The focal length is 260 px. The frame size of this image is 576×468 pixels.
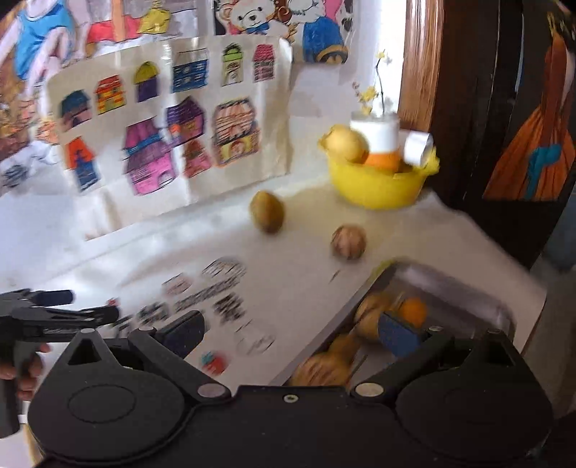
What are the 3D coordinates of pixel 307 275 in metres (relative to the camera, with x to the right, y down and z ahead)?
(0.021, 0.035, 0.343)

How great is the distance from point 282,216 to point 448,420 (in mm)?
365

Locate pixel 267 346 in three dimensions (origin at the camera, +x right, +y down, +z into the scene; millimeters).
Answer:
(-25, 103, 271)

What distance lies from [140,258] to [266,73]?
0.341 m

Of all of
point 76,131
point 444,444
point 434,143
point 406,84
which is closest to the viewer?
point 444,444

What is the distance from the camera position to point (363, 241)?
0.342 m

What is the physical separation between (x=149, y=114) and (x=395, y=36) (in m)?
0.449

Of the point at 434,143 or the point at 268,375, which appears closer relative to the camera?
the point at 268,375

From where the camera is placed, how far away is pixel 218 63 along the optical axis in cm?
30.0

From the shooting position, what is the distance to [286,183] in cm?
50.0

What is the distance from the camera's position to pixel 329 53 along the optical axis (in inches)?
14.80

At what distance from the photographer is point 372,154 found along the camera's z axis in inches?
15.21

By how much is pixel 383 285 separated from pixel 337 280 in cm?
5.9

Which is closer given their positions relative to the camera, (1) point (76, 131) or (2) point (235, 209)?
(1) point (76, 131)

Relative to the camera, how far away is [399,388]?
0.179 feet

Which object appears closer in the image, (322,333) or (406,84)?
(322,333)

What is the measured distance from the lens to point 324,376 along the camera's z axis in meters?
0.199

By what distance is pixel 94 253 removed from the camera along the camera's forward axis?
0.355 meters

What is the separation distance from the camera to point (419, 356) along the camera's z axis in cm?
6.7

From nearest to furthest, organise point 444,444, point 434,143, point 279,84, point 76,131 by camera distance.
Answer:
point 444,444
point 76,131
point 279,84
point 434,143

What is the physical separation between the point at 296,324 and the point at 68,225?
367 millimetres

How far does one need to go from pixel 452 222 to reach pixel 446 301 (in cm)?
19.4

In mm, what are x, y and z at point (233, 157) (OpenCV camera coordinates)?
(-91, -144, 405)
